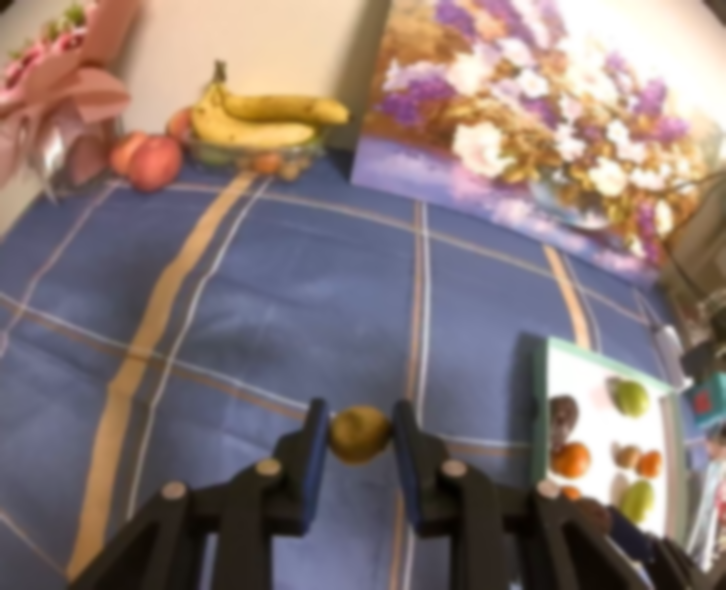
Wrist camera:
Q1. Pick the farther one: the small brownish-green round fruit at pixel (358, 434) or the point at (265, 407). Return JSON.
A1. {"estimate": "point at (265, 407)"}

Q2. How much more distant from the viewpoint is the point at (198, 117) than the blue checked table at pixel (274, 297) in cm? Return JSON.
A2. {"estimate_cm": 5.3}

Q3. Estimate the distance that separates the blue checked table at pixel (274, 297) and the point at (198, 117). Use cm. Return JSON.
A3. {"estimate_cm": 27.6}

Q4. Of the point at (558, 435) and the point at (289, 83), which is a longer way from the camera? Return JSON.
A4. {"estimate": "point at (289, 83)"}

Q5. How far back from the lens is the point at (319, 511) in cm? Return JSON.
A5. {"estimate_cm": 17.0}

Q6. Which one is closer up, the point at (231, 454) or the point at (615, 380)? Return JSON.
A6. {"estimate": "point at (231, 454)"}

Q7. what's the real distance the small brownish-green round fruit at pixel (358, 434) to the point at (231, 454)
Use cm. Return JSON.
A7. {"estimate_cm": 13.0}

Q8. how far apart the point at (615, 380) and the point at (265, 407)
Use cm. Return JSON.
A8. {"estimate_cm": 38.5}

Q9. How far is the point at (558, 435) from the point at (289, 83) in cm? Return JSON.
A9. {"estimate_cm": 52.1}

